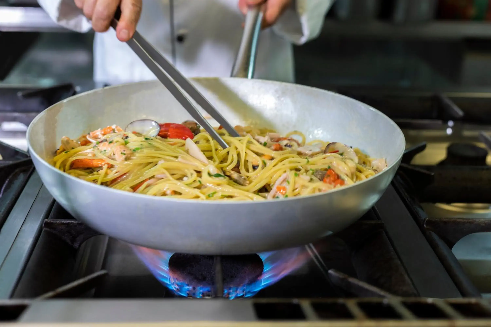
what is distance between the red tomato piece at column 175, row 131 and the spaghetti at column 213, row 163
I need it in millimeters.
107 mm

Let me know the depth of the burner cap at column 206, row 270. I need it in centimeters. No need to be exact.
66 cm

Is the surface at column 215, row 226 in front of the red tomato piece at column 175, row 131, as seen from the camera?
Yes

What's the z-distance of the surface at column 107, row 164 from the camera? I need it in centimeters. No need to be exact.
75 cm

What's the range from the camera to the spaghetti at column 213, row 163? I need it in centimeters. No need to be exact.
75 cm

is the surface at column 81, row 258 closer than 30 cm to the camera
No

